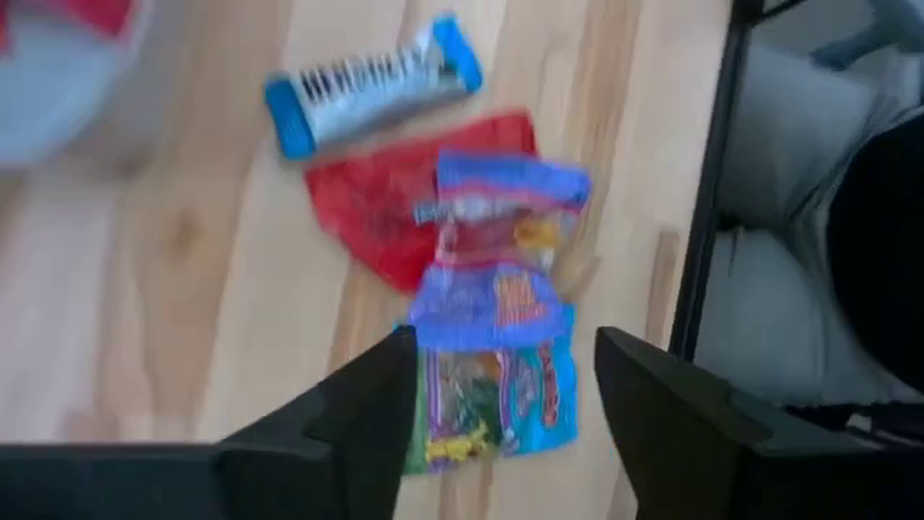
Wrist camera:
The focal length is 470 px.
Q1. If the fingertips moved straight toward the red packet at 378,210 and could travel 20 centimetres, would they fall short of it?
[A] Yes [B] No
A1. B

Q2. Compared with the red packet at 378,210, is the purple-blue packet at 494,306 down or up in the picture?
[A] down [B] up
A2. A

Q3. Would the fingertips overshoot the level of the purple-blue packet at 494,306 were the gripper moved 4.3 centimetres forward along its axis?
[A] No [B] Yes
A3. A

